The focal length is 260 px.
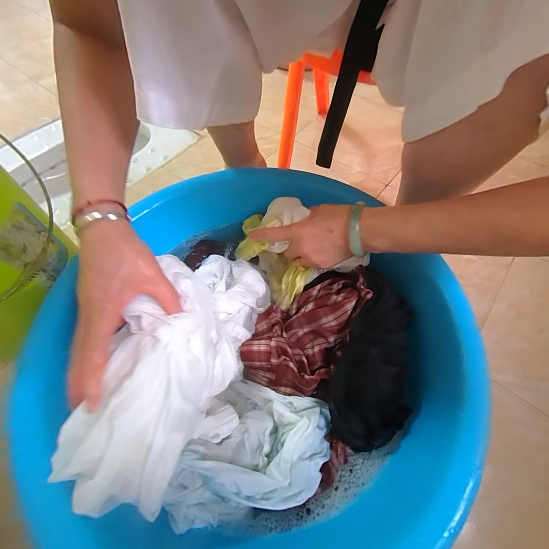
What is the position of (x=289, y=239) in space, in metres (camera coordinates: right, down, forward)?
(0.019, -0.046, 0.341)

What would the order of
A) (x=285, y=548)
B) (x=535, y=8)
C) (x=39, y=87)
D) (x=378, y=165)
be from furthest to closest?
1. (x=39, y=87)
2. (x=378, y=165)
3. (x=285, y=548)
4. (x=535, y=8)

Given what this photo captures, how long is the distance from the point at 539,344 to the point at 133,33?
69.8 cm

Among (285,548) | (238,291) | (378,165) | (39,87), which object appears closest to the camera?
(285,548)

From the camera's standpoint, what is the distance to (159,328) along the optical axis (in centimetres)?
25.4

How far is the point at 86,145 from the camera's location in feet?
0.84

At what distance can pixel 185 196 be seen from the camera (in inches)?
16.27

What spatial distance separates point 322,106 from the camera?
0.75 m

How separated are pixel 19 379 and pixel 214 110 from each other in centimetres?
34.7

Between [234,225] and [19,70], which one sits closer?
[234,225]

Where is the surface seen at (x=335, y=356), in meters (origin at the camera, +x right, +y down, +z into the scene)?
(0.080, 0.109, 0.341)

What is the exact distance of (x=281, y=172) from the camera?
408 millimetres

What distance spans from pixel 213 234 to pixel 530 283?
2.030 ft

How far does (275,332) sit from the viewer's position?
0.37 m

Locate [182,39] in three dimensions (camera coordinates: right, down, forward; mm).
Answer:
(-77, -196, 216)

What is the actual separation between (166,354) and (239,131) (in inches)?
13.16

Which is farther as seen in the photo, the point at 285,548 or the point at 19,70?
the point at 19,70

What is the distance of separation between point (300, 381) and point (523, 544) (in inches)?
13.87

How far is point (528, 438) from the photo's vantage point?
1.268 feet

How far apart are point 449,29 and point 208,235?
38.4 cm

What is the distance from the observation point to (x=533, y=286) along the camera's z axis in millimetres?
504

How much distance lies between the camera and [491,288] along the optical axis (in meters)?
0.50

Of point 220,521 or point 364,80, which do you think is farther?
point 364,80
